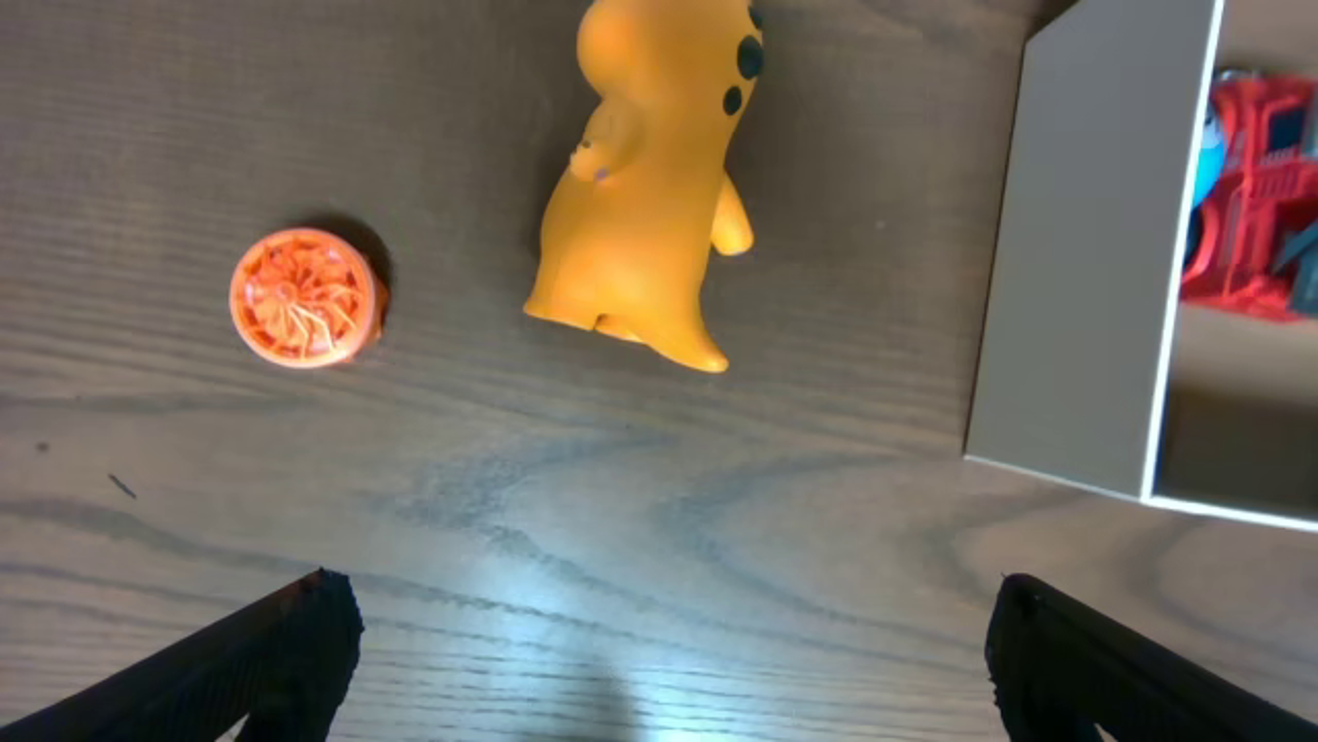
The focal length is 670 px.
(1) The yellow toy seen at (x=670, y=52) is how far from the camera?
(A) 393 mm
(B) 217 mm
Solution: (B) 217 mm
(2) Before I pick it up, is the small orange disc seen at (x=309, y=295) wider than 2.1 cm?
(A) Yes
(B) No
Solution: (A) Yes
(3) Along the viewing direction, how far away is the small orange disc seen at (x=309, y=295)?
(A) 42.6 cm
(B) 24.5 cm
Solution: (B) 24.5 cm
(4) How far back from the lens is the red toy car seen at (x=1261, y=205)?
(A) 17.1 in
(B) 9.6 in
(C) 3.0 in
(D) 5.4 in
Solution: (B) 9.6 in
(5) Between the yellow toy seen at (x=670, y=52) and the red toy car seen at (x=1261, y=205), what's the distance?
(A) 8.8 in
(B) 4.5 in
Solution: (A) 8.8 in
